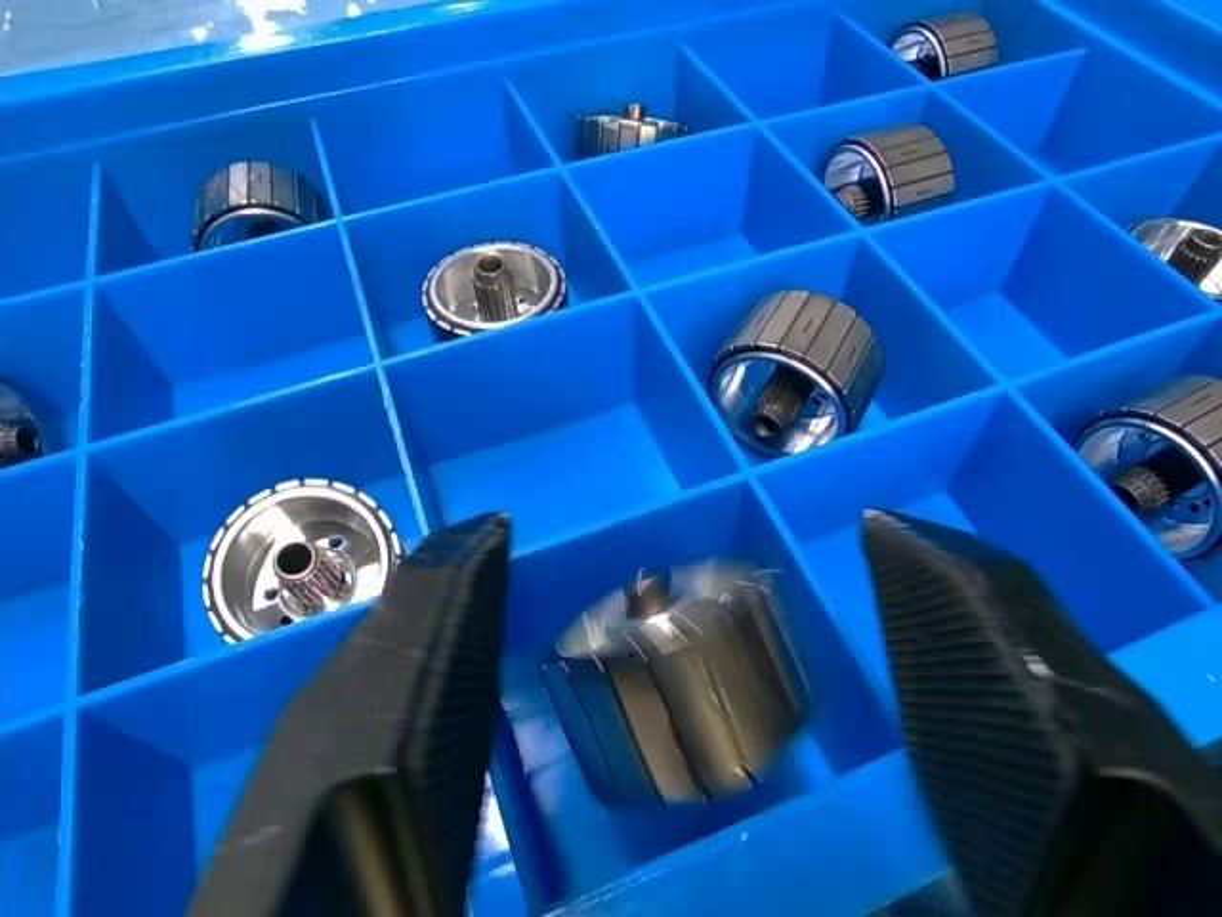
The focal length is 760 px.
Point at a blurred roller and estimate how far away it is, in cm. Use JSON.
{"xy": [676, 698], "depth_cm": 10.0}
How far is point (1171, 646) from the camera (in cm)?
10.2
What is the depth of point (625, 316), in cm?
16.1
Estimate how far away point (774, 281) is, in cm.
17.0
